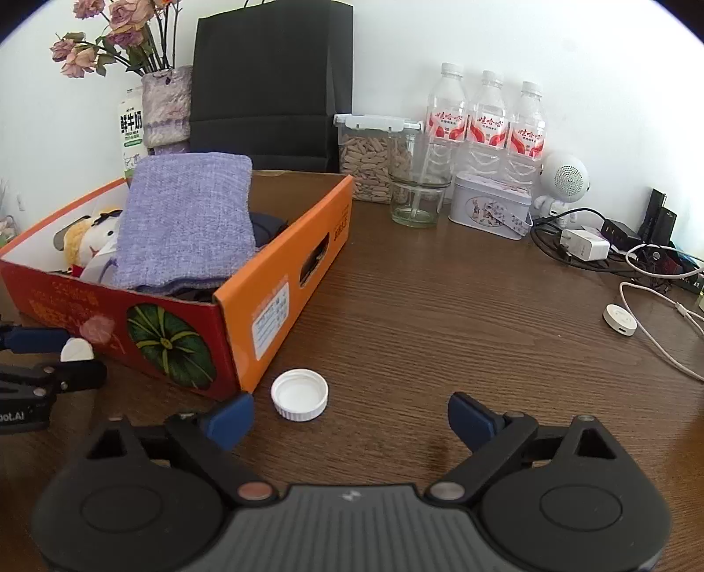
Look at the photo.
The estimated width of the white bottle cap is 3.1 cm.
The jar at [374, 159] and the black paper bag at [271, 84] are 19.4 cm apart.
